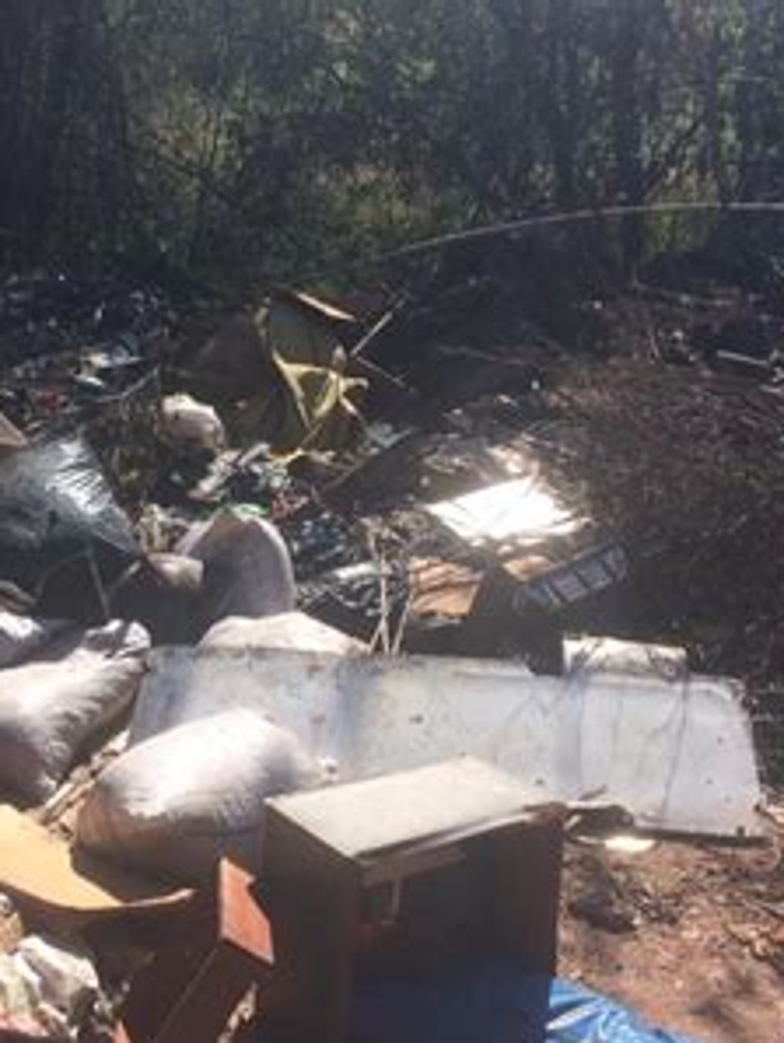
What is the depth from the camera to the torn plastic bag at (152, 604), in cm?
423.4
